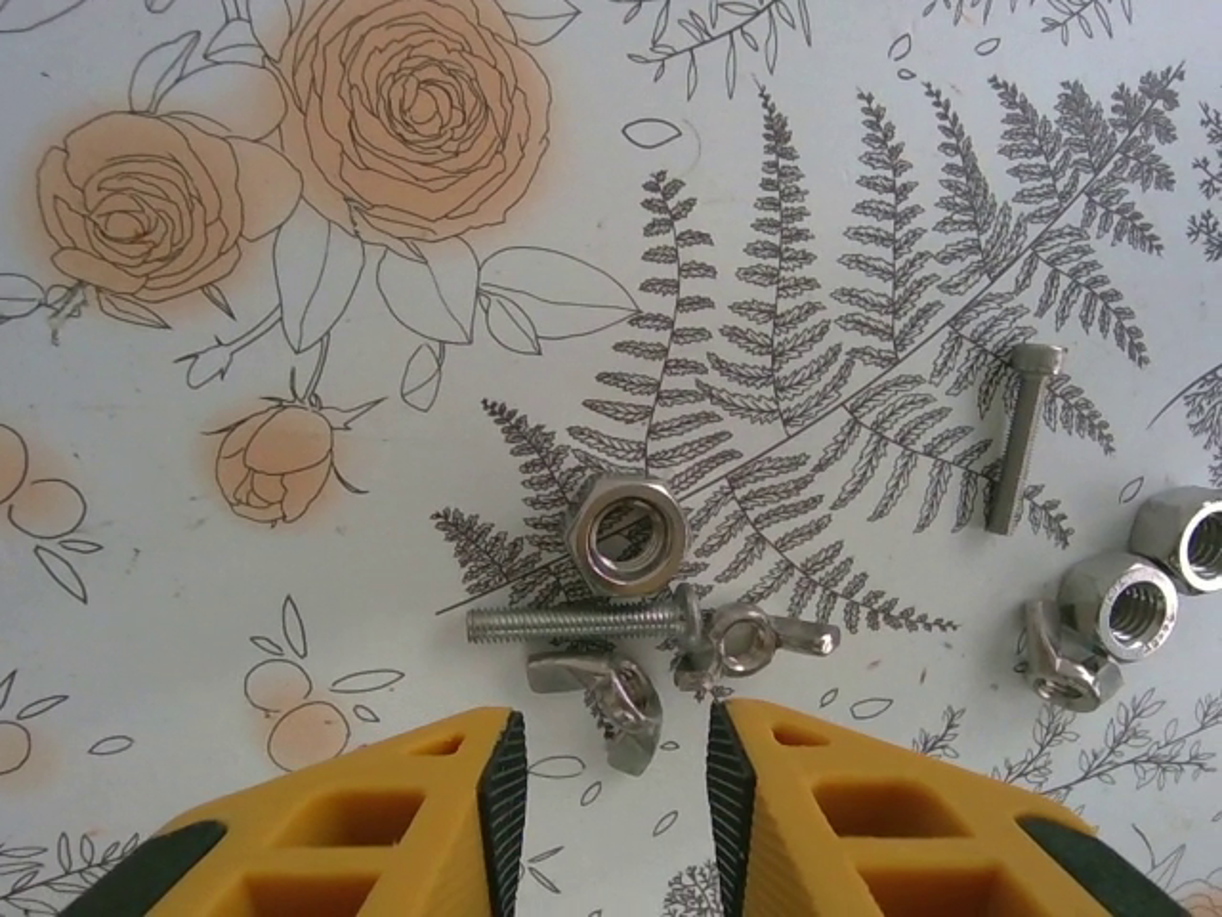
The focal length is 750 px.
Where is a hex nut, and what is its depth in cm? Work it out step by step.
Pixel: (1177, 526)
Edges: (1175, 490), (1175, 581)
Size in the image = 581 − 490 = 91 px
True size ≈ 1.8 cm
Distance from the camera = focal length × true size ÷ size in the image = 750 × 1.8 ÷ 91 = 14.8 cm
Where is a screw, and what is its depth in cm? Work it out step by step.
Pixel: (1037, 362)
Edges: (1013, 532), (1039, 344)
Size in the image = √((1039 − 1013)² + (532 − 344)²) = 190 px
True size ≈ 3.4 cm
Distance from the camera = focal length × true size ÷ size in the image = 750 × 3.4 ÷ 190 = 13.4 cm
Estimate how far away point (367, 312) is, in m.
0.113
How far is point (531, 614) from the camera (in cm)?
12.0
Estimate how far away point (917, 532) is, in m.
0.138
